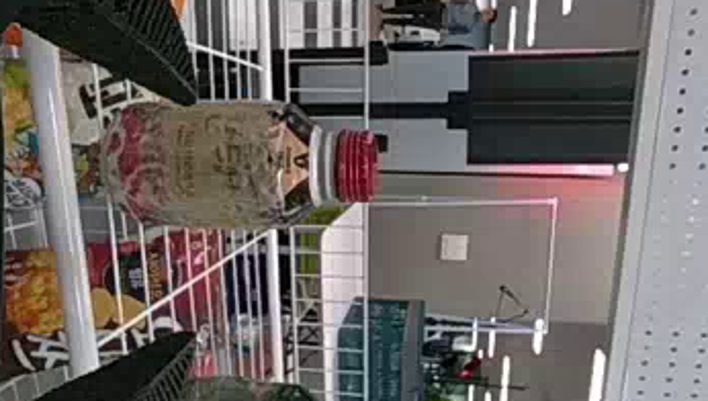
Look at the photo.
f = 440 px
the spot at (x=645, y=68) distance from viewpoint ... 373 millimetres
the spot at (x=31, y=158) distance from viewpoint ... 393 millimetres
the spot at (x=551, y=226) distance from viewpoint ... 1976 millimetres
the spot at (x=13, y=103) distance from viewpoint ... 386 millimetres
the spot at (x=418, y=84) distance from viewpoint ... 2060 millimetres
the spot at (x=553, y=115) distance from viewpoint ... 1266 millimetres
